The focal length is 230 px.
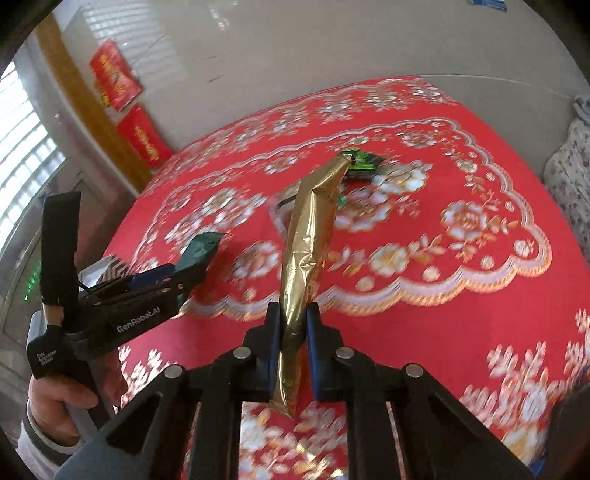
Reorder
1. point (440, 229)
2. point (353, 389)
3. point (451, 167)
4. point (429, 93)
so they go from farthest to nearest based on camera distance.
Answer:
point (429, 93)
point (451, 167)
point (440, 229)
point (353, 389)

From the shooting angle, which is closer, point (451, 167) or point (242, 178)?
point (451, 167)

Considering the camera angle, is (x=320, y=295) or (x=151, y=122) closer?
(x=320, y=295)

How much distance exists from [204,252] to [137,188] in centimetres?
77.8

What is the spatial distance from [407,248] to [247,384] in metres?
0.155

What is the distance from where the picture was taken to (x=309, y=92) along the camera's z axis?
0.516m

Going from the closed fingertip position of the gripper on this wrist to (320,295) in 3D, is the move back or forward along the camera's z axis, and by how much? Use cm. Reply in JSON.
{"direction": "forward", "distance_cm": 4.5}

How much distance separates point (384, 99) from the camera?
35.1 centimetres

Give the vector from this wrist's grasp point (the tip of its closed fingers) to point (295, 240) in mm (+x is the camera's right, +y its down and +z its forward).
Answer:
(0, -41, 3)

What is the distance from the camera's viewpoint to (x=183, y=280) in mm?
175

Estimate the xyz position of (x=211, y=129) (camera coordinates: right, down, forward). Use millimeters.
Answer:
(-262, -386, 625)

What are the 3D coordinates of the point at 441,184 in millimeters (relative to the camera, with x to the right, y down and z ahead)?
(151, -66, 188)

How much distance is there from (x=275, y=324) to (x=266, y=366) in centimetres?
2.6

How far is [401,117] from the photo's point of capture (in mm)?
289

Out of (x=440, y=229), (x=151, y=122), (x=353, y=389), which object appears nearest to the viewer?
(x=353, y=389)

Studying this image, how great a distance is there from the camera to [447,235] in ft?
0.516

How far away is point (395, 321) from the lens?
5.48 inches

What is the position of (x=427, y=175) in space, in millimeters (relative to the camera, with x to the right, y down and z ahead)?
(142, -78, 200)

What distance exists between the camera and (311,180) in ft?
0.468

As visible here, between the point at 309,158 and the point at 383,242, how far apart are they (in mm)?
179

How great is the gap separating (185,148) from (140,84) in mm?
303

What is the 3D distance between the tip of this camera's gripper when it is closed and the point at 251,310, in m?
0.072

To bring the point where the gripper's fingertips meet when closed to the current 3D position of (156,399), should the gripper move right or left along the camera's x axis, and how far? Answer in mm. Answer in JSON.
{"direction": "left", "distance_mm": 44}

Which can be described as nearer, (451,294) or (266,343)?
(266,343)

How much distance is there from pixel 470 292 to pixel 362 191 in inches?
5.76

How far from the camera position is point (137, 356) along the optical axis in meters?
0.203

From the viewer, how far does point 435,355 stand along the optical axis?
0.371ft
